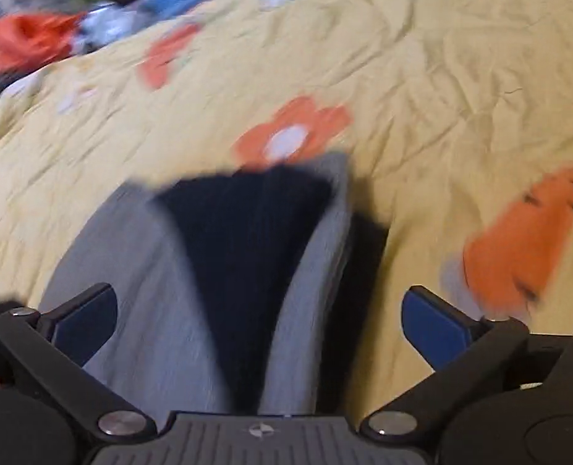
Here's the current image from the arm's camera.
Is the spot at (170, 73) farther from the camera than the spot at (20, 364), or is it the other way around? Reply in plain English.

Between the spot at (20, 364) and the spot at (170, 73), the one that lies farther from the camera is the spot at (170, 73).

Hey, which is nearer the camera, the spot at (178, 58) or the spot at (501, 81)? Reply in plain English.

Depth-wise, of the spot at (178, 58) and the spot at (501, 81), the nearer is the spot at (501, 81).

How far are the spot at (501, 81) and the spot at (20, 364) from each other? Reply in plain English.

The straight-line distance between the spot at (501, 81) and the spot at (20, 364) is 11.6 inches.

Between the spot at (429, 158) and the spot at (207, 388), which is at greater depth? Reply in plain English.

Depth comparison of the spot at (429, 158) and the spot at (207, 388): the farther is the spot at (429, 158).

